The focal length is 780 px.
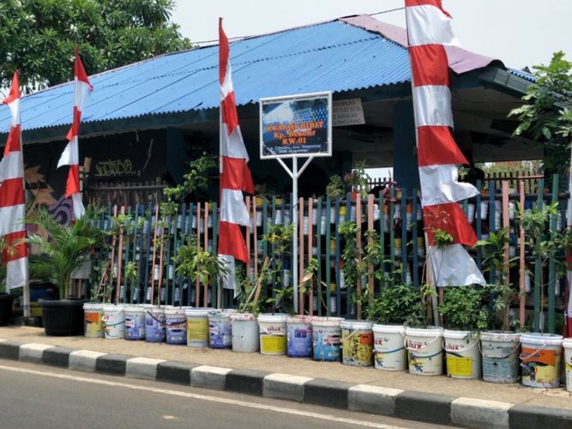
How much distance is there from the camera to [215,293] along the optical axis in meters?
9.85

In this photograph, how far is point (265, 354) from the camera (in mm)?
8706

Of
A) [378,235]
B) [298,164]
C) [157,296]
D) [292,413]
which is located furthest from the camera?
[298,164]

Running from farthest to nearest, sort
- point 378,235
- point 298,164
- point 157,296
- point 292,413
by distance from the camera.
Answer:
point 298,164, point 157,296, point 378,235, point 292,413

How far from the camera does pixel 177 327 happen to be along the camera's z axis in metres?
9.48

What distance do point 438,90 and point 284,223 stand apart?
263 centimetres

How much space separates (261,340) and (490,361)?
2.69 meters

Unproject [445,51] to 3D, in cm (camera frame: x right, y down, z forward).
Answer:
(158, -161, 770)

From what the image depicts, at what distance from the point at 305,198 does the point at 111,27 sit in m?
14.1

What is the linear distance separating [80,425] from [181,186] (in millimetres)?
5280

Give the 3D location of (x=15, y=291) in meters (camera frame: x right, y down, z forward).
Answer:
(-4.15, 1.18, 12.05)

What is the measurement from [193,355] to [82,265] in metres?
2.99

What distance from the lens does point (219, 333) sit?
9.11m

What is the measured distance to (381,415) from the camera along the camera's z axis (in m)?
6.58

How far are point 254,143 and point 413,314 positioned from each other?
6.61 meters

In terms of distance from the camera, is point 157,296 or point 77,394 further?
point 157,296

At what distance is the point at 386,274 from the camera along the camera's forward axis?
27.5 ft

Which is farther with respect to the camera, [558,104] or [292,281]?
[292,281]

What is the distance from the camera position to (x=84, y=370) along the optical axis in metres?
8.76

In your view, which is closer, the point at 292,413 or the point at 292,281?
the point at 292,413

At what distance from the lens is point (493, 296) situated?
7.62 meters

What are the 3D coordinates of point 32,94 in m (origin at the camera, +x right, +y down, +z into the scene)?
(-5.43, -2.56, 16.77)

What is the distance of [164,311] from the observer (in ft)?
31.5
